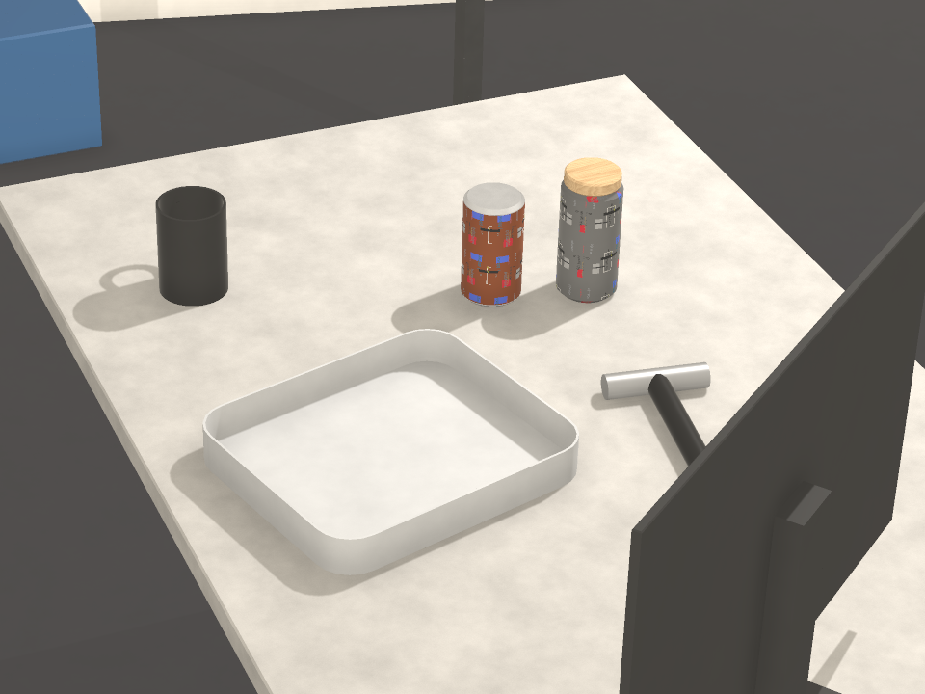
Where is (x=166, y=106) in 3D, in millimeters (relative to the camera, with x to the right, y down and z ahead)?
(-535, -434, 4742)

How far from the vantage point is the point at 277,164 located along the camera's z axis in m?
3.097

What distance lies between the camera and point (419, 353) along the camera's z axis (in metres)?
2.743

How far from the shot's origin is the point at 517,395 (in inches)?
104.61

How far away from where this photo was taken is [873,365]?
7.222 ft

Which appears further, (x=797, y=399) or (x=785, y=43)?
(x=785, y=43)

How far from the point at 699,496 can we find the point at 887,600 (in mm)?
594

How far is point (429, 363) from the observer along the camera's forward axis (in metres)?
2.746

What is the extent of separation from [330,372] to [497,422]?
17.8 cm

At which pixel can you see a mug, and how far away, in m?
(192, 245), 2.791 m

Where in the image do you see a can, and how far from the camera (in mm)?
(492, 244), 2799 mm

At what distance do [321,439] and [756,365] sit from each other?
47.6cm

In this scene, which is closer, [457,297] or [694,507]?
[694,507]

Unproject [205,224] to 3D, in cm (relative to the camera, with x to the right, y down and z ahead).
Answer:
(-27.2, -13.0, 278.2)

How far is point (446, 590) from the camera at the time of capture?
2.436 metres

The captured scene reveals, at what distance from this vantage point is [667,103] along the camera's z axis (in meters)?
4.800

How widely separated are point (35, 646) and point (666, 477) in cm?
120.1

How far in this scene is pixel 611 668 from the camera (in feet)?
7.706

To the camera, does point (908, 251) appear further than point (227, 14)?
No
